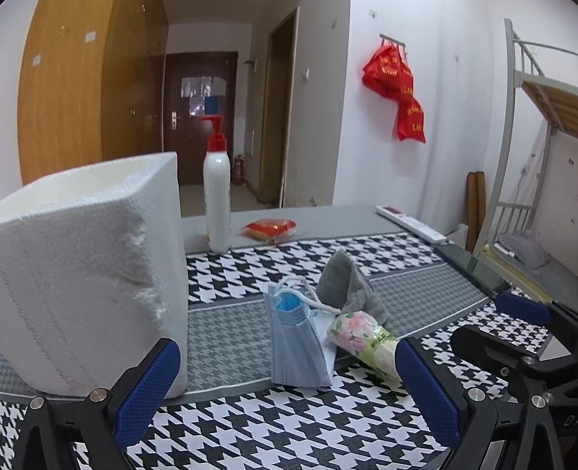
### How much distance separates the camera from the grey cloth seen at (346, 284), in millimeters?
240 millimeters

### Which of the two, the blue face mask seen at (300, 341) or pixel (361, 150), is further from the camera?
Pixel (361, 150)

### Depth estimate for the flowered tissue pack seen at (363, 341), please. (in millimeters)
192 millimeters

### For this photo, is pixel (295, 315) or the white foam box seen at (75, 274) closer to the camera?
The white foam box seen at (75, 274)

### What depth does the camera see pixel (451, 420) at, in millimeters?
53 millimeters

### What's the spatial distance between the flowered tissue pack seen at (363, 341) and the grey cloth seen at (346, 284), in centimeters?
6.2 centimeters

